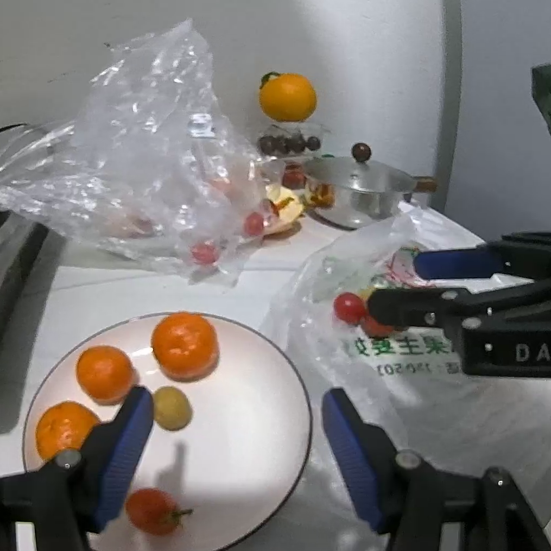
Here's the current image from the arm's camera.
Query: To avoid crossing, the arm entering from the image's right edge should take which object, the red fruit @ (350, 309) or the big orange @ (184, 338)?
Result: The red fruit.
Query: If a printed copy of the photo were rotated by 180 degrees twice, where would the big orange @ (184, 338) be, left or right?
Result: Left.
